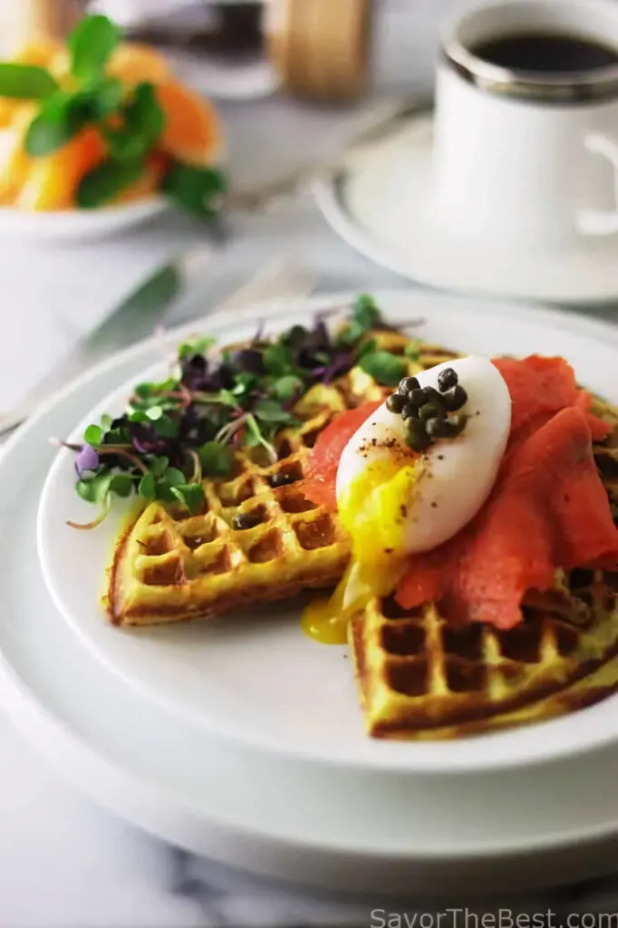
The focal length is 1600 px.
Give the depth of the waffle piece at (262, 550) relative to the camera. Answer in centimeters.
44.5 centimeters
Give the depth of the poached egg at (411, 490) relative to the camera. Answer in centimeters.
42.4 centimeters
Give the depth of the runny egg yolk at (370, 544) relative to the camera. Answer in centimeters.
42.8 centimeters
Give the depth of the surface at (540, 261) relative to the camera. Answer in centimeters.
58.5 centimeters
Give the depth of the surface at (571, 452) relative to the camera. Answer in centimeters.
43.7 centimeters
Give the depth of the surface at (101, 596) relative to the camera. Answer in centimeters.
43.3 centimeters
